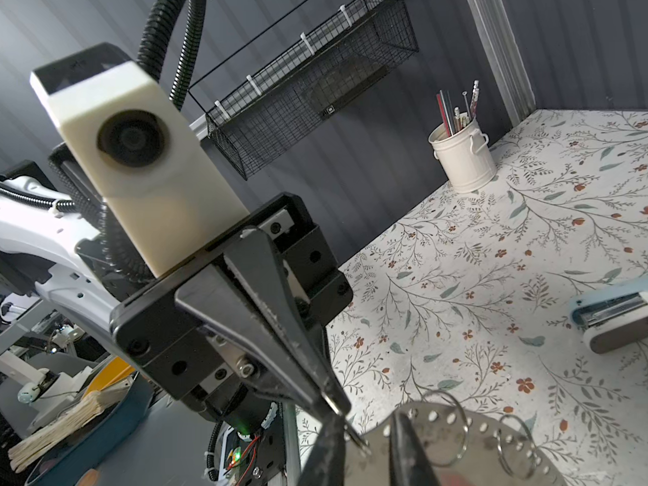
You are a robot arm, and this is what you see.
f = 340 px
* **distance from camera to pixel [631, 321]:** 10 inches
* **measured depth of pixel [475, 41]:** 28 inches
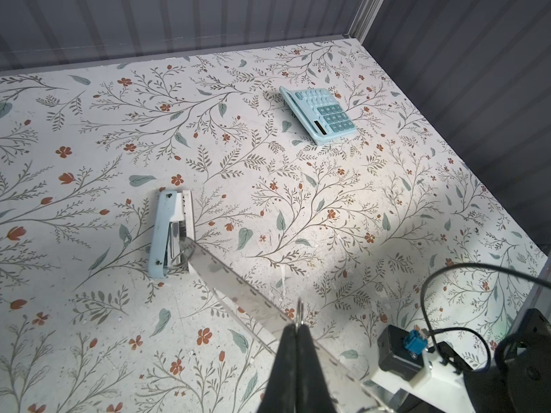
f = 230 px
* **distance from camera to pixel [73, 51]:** 16 inches
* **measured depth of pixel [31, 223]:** 11 inches
